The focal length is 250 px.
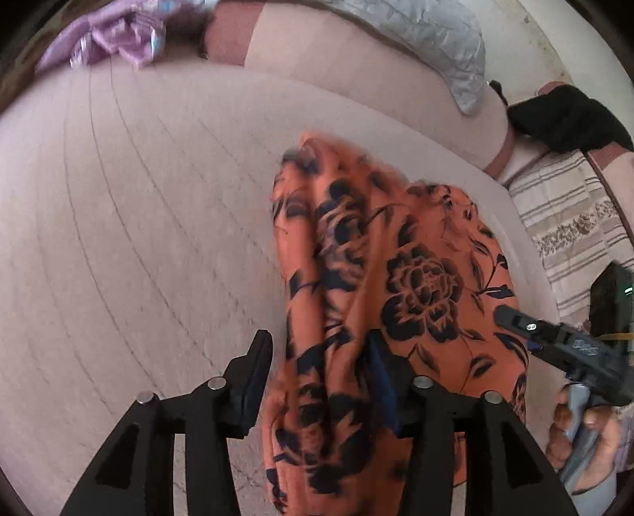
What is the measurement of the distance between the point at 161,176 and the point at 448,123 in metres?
0.60

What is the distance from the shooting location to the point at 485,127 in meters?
0.47

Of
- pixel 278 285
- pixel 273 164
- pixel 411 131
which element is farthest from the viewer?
pixel 411 131

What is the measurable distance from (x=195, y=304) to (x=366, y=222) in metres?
0.10

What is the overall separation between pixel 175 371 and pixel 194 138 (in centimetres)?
16.5

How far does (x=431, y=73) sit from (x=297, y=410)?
1.971 feet

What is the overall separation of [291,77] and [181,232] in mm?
312

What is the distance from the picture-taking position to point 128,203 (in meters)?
0.12

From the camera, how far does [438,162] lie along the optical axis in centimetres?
34.0

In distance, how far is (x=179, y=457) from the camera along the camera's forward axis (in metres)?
0.07

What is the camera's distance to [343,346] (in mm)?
96

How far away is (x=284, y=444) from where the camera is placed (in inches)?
3.08

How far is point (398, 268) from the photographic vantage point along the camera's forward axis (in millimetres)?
133

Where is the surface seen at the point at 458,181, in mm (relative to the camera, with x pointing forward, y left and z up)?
(340, -228, 125)

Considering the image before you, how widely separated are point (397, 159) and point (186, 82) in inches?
10.47

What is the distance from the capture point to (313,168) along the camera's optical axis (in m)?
0.14

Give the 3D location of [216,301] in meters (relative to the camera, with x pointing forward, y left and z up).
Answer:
(0.118, 0.051, -0.022)

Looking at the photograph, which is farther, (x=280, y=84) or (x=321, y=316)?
(x=280, y=84)

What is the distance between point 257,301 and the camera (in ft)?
0.41

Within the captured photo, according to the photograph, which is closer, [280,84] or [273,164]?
[273,164]

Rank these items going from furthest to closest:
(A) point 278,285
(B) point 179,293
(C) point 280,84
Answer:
(C) point 280,84 > (A) point 278,285 > (B) point 179,293

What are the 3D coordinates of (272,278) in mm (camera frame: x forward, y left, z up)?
(136, 25, -12)

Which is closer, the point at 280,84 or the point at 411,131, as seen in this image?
the point at 280,84
